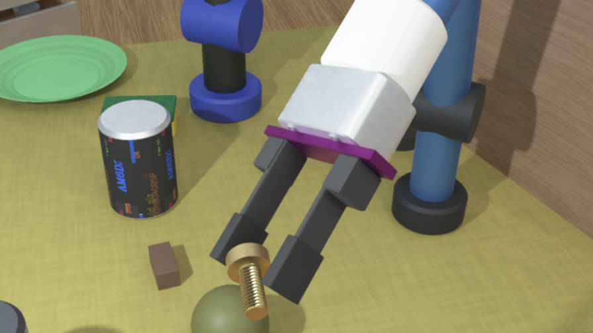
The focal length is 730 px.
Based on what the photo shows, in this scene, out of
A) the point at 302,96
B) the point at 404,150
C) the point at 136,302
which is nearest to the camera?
the point at 302,96

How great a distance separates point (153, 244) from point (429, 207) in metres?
0.28

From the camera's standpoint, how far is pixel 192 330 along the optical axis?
1.976 ft

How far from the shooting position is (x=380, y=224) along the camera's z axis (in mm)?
781

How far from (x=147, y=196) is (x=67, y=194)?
114mm

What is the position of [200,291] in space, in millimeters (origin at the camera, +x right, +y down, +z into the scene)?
(-92, 119, 694)

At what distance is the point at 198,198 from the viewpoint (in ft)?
2.66

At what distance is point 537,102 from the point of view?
30.73 inches

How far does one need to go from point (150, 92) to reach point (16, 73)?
199mm

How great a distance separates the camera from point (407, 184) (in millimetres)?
782

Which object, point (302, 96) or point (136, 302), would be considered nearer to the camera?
point (302, 96)

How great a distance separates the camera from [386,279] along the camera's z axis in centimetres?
71.3

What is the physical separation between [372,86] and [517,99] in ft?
1.62

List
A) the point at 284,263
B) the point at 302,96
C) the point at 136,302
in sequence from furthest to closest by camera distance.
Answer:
the point at 136,302 > the point at 302,96 > the point at 284,263

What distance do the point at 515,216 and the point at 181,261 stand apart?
1.197 feet

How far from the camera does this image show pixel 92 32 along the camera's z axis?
2811 millimetres

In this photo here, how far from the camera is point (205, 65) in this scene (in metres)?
0.92

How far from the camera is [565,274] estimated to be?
0.72 m

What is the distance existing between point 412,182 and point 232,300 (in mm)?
260

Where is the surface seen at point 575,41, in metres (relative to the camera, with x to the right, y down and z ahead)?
(0.275, -0.123, 0.714)

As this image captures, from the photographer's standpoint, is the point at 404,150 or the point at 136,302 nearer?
the point at 136,302

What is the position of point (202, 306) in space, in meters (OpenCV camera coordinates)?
(-0.078, 0.116, 0.599)
